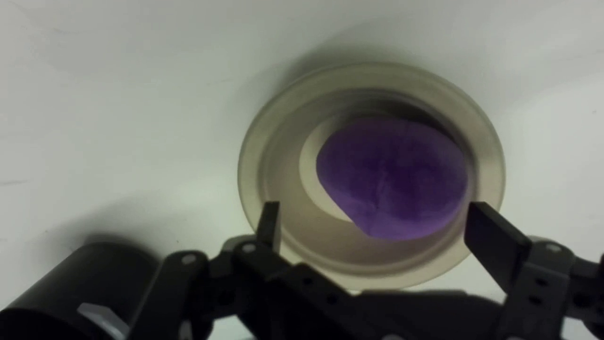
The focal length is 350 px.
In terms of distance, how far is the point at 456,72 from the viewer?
20.8 cm

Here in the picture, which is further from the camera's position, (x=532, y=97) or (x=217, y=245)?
(x=217, y=245)

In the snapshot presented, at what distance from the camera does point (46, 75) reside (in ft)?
0.809

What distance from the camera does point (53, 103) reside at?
0.843 ft

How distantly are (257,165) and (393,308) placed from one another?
0.457ft

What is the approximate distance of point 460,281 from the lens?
28.7 cm

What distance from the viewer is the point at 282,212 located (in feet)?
0.790

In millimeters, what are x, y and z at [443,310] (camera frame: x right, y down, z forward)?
(36, 36, 90)

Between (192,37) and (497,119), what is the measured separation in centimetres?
19.9

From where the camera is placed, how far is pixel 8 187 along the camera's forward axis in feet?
0.996

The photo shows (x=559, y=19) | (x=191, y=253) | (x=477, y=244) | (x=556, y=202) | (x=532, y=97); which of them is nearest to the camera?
(x=191, y=253)

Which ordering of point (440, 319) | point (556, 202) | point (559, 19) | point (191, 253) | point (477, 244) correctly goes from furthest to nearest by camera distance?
1. point (556, 202)
2. point (559, 19)
3. point (477, 244)
4. point (191, 253)
5. point (440, 319)

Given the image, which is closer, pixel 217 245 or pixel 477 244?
pixel 477 244

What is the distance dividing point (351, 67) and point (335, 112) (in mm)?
53

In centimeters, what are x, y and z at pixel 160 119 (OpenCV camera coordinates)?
(-10.4, -3.8, 25.1)

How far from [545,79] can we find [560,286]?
0.523 ft

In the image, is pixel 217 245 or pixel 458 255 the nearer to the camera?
pixel 458 255

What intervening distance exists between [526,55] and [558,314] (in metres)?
0.168

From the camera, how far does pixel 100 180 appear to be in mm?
285

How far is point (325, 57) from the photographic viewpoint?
0.214m

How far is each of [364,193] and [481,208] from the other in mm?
58

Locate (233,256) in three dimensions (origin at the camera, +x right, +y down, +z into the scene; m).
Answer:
(-0.023, 0.027, 0.112)

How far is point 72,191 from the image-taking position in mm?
296
